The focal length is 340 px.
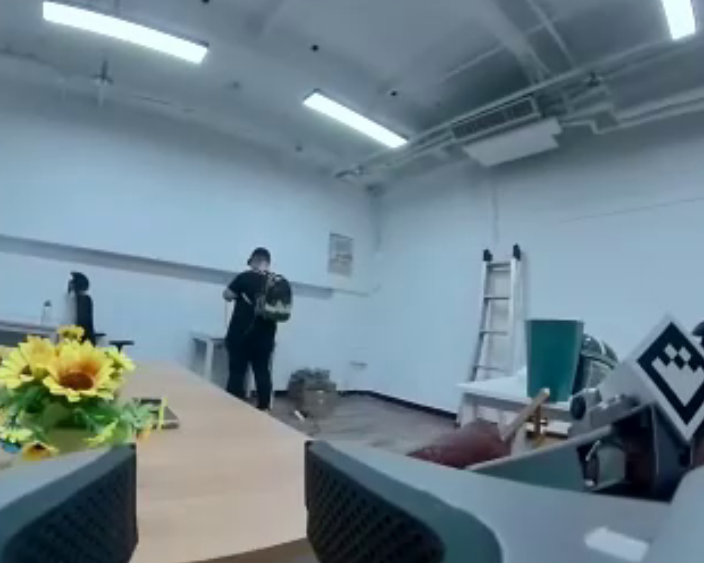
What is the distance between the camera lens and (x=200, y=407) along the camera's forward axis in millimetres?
702

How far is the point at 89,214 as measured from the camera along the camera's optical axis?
2555 mm

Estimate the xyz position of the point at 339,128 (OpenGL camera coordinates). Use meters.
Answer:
(-0.074, 1.830, -4.002)

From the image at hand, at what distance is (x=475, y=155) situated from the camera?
3.736 metres

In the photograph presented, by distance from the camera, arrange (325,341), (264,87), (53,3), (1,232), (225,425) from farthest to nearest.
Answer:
(325,341) → (264,87) → (1,232) → (53,3) → (225,425)

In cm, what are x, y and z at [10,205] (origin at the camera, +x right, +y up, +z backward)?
(-299.0, 73.3, -200.1)

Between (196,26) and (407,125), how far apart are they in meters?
2.506

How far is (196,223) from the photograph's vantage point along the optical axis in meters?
3.344

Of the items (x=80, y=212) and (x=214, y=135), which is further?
(x=214, y=135)

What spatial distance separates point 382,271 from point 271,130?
2452 millimetres

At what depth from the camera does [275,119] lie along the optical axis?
3644 millimetres

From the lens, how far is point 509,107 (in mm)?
3081

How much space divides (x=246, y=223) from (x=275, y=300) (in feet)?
4.282

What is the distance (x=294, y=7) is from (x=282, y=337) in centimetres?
339.8

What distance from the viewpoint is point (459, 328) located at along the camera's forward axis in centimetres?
408.9

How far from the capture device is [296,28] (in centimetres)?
258.9

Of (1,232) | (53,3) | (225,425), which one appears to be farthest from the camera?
(1,232)

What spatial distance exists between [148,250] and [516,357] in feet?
12.756

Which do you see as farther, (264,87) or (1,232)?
(264,87)

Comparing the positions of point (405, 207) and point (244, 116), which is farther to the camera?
point (405, 207)

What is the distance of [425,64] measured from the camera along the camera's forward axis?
3147 mm

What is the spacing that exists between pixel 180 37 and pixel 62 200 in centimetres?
191.6

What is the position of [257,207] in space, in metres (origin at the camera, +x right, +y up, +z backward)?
(-1.071, 0.883, -3.879)
